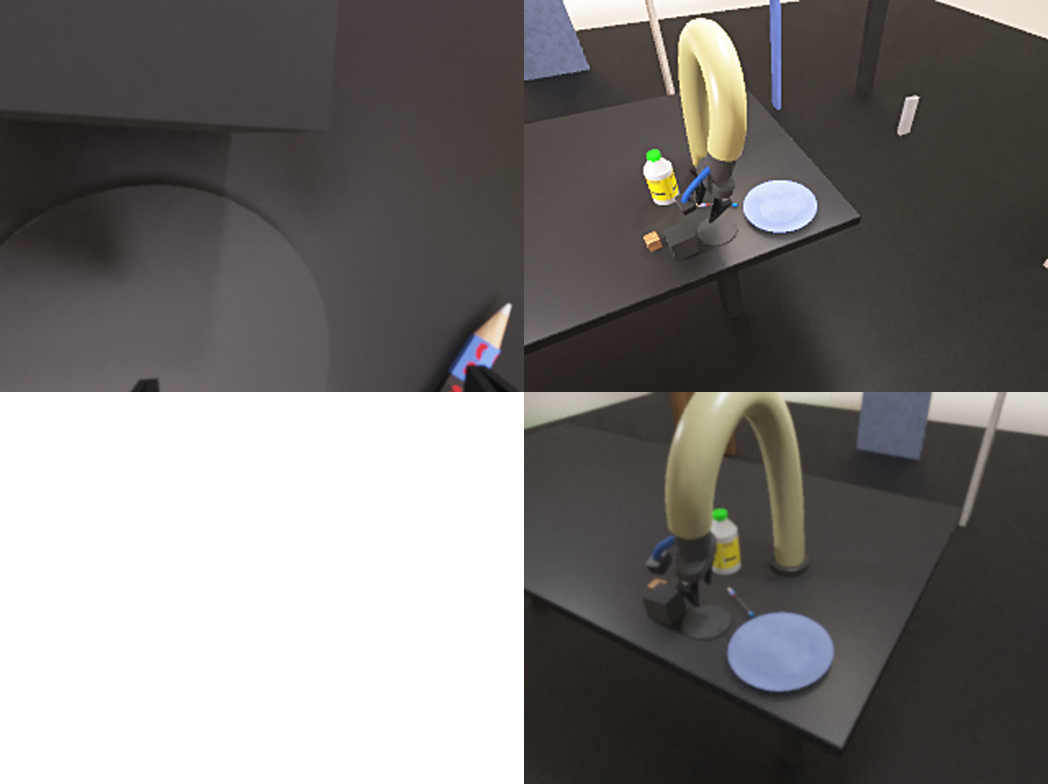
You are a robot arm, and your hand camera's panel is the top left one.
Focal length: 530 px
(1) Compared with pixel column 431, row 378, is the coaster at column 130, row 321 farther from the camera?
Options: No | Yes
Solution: No
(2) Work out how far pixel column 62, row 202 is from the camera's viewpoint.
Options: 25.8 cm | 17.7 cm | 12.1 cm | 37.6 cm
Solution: 12.1 cm
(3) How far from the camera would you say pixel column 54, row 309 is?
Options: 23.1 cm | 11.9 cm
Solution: 11.9 cm
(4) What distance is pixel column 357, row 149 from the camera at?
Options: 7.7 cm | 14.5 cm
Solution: 14.5 cm
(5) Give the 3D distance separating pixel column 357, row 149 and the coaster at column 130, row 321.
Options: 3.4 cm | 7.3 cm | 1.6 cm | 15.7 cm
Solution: 7.3 cm
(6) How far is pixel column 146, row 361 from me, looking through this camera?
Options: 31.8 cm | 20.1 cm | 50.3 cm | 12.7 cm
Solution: 12.7 cm
